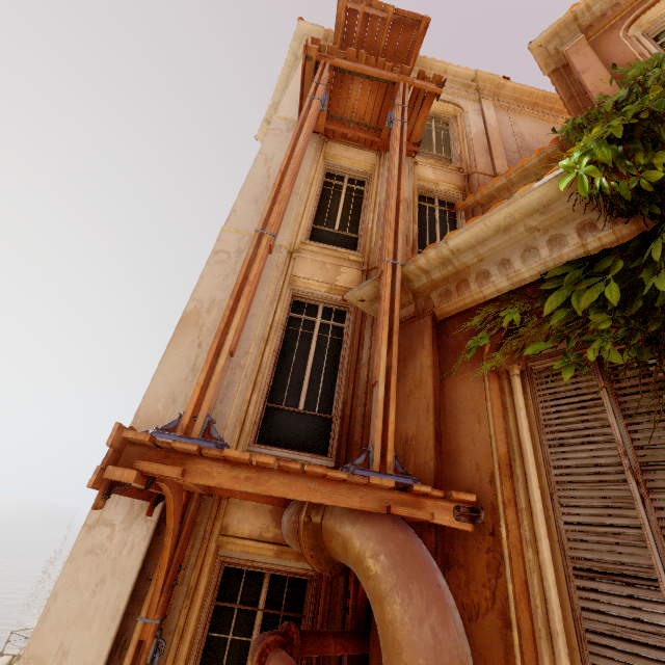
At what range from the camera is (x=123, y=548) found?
3271 mm

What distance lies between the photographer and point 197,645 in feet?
10.8

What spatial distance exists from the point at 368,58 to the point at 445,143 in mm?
3963

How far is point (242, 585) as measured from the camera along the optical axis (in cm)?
371

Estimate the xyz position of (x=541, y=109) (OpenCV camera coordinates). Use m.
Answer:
(6.57, -6.99, 10.43)

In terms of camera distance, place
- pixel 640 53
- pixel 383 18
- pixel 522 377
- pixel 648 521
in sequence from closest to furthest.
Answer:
pixel 648 521
pixel 522 377
pixel 640 53
pixel 383 18

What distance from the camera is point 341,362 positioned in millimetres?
5316

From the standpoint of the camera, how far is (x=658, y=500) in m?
2.33

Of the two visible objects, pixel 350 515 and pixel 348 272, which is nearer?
pixel 350 515

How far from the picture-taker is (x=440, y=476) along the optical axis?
3.10 m

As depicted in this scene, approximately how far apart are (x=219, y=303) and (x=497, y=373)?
374 centimetres

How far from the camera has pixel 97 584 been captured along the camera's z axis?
122 inches

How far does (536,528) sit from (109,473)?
3.12 meters

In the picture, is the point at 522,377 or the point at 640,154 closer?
the point at 640,154

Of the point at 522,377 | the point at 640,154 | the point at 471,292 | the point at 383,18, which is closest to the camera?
the point at 640,154

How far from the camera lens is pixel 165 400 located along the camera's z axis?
4051 millimetres

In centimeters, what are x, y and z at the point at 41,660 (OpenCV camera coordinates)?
(-246, 277, 281)

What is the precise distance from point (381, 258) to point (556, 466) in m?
2.70

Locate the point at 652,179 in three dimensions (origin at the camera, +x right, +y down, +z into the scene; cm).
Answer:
(238, -114, 248)

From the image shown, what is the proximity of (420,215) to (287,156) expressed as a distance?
4.01 meters

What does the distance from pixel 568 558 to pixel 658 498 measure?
0.73 m

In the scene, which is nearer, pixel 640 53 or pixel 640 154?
pixel 640 154

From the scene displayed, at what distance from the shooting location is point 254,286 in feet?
11.3
